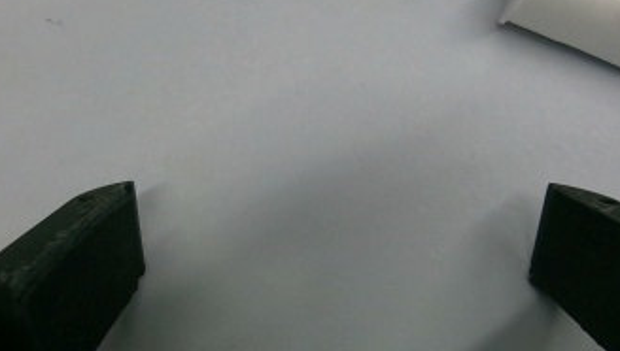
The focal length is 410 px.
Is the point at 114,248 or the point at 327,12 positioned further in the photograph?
the point at 327,12

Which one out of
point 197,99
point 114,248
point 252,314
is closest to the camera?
point 114,248

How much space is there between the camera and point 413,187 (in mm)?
108

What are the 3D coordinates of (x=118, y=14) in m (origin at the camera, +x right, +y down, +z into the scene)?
(-0.064, -0.054, 0.134)

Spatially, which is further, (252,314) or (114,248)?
(252,314)

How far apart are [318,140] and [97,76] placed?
71mm

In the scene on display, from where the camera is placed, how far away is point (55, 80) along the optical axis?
0.122 m

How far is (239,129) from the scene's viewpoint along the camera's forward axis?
0.115 m

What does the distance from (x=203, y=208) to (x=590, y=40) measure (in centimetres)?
11.7

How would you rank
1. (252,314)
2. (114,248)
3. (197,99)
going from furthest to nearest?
(197,99) → (252,314) → (114,248)

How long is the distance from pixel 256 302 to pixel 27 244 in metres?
0.050

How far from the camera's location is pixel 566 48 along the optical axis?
0.421 feet

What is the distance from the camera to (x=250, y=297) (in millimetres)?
96

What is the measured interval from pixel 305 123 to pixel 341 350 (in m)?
0.060

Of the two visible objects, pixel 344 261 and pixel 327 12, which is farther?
pixel 327 12

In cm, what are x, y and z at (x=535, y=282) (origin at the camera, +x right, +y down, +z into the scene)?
(5.2, 2.5, 9.6)

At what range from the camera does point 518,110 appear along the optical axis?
4.66 inches

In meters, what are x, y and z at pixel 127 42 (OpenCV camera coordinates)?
(-0.058, -0.043, 0.129)

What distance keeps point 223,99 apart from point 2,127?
0.211ft

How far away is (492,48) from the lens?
0.128 m

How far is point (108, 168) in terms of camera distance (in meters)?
0.110

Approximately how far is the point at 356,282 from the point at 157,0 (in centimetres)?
11.2

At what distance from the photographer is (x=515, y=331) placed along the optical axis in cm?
9.4
